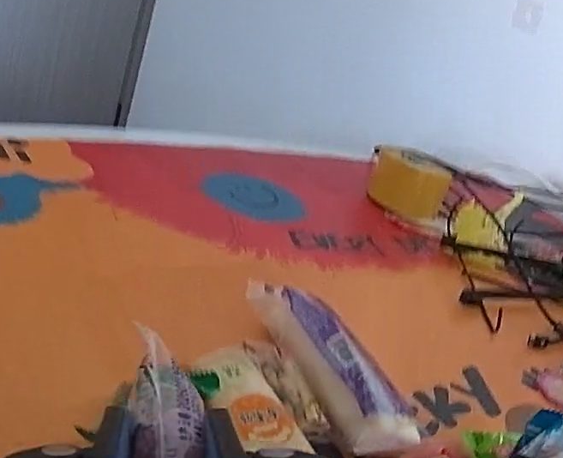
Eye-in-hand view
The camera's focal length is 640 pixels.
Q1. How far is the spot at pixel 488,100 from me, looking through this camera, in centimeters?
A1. 102.5cm

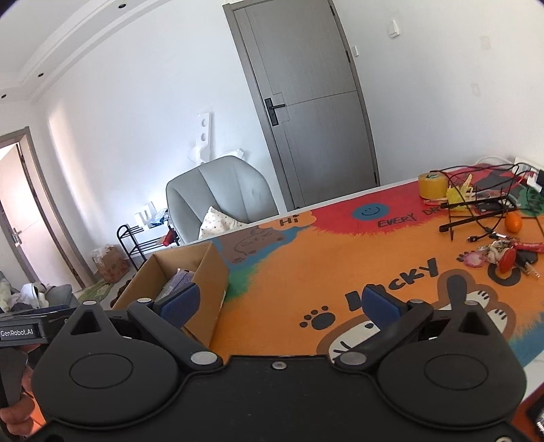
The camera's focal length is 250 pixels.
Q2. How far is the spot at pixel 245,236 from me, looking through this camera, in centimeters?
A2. 69.1cm

